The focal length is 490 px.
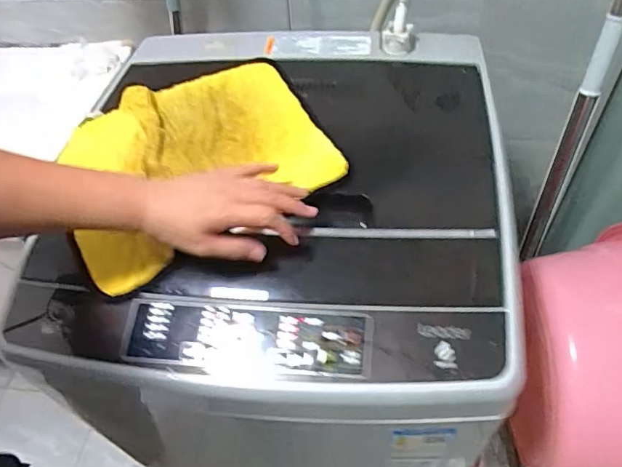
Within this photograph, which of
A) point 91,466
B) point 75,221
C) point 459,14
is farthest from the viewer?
point 91,466

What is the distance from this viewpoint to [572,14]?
0.767 metres

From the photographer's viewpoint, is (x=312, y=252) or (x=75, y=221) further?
(x=312, y=252)

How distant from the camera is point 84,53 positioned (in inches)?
38.85

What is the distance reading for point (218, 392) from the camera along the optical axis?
46.0 cm

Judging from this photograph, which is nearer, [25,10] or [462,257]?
[462,257]

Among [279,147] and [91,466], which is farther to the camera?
[91,466]

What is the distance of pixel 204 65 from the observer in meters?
0.726

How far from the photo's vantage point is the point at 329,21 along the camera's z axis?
859mm

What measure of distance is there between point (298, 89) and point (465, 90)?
0.238 m

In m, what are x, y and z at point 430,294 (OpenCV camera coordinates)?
(0.116, 0.059, 0.467)

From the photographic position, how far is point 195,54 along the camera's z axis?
735 millimetres

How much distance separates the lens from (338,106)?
0.629 metres

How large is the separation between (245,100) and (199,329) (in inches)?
12.30

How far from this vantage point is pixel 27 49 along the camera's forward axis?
1.018 meters

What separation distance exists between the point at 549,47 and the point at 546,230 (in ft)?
1.035

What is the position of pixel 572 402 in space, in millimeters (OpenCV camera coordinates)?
(302, 196, 549)

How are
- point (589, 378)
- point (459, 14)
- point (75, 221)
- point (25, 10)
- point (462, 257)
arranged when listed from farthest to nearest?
point (25, 10)
point (459, 14)
point (589, 378)
point (462, 257)
point (75, 221)

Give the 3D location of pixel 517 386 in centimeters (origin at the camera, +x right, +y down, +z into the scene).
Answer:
(18.8, 14.0, 43.4)

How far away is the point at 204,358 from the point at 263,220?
14.8cm

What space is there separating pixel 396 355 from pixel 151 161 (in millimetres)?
351

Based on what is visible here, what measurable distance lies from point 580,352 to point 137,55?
0.735 m

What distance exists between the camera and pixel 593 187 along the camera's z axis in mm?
810
